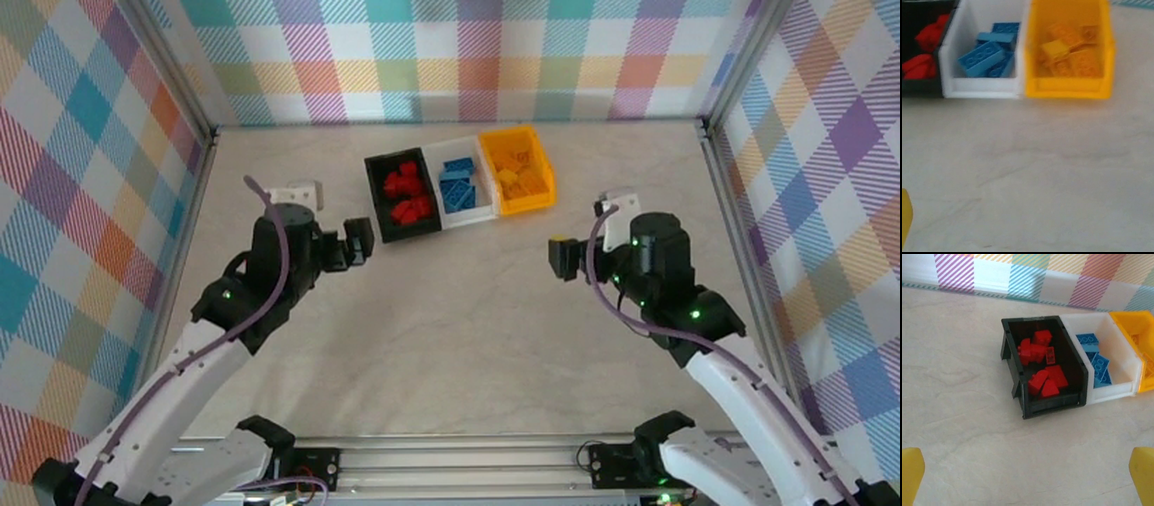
### What's the approach-axis offset to the yellow bin at <1068, 88> from the fingertips? A rough figure will do.
28 centimeters

### The yellow bin at <1068, 88>, relative to the gripper: left side or right side?
right

